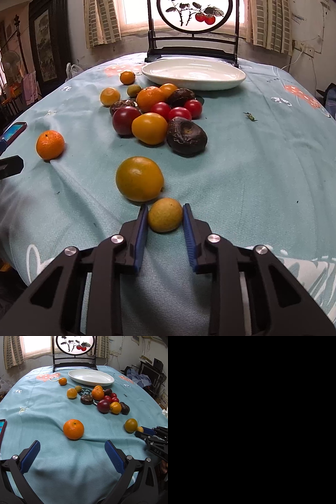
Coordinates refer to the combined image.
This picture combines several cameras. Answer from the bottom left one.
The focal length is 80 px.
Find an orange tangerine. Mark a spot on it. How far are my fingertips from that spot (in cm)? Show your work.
Where the fingertips would meet: pixel (71, 438), depth ≈ 13.1 cm
Orange tangerine: pixel (73, 429), depth ≈ 15.2 cm
Forward = object depth - fingertip depth = 15.2 - 13.1 = 2.1 cm
Right of the fingertips ≈ 0.3 cm
Down from the fingertips ≈ -1.2 cm
Total distance = sqrt(forward^2 + right^2 + down^2) = sqrt(2.1^2 + 0.3^2 + (-1.2)^2) = 2.4 cm
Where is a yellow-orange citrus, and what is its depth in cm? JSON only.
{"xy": [131, 425], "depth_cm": 16.0}
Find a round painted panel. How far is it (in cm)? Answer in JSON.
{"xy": [74, 352], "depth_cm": 47.7}
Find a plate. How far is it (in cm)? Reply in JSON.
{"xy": [90, 377], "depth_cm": 42.1}
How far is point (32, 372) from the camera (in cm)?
54.7
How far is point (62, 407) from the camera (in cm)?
24.1
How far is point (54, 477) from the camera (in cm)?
10.7
